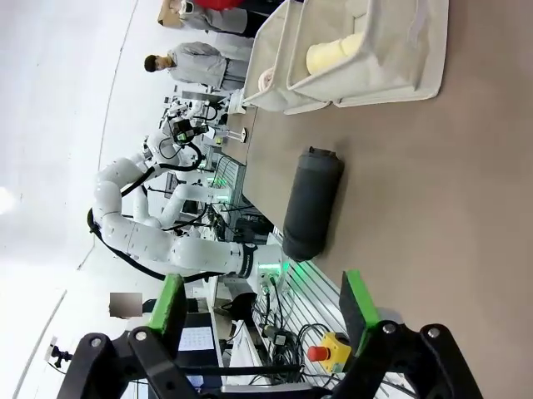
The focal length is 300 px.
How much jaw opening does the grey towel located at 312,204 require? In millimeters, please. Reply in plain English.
For the grey towel located at 312,204, the width is 80 mm.
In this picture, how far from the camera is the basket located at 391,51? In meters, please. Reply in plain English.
The camera is separated from the basket located at 391,51 by 0.297 m.
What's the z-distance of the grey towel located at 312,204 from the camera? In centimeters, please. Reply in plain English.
Seen from the camera, the grey towel located at 312,204 lies at a depth of 51.8 cm.
